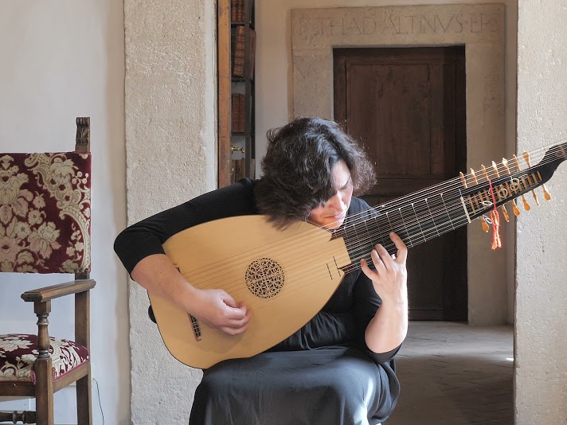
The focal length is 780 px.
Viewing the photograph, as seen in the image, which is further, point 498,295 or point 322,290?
point 498,295

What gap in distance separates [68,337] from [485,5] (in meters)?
3.82

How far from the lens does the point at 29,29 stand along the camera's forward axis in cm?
287

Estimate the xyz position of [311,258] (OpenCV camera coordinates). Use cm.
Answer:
(6, 10, 170)

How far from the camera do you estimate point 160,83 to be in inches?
108

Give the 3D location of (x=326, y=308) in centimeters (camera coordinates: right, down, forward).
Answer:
(10, 22, 180)

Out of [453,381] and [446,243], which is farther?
[446,243]

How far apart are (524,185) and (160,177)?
5.00ft

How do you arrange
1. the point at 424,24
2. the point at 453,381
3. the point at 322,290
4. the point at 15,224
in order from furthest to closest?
1. the point at 424,24
2. the point at 453,381
3. the point at 15,224
4. the point at 322,290

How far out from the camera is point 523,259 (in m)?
2.57

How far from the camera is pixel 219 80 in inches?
112

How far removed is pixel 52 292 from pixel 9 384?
277mm

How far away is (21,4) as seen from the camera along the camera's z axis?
2.86 meters

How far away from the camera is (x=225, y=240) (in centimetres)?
176

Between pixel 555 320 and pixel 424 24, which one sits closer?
pixel 555 320

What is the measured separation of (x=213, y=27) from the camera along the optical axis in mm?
2783

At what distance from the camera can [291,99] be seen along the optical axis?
5629 mm

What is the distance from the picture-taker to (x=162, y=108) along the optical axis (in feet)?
9.04

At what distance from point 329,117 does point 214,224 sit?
3.94 m

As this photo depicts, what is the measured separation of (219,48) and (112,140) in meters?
0.51

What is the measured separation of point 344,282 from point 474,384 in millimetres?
2466

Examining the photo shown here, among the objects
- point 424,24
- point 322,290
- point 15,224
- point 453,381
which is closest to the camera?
point 322,290

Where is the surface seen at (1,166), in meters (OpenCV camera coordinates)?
(-0.91, -0.15, 2.56)
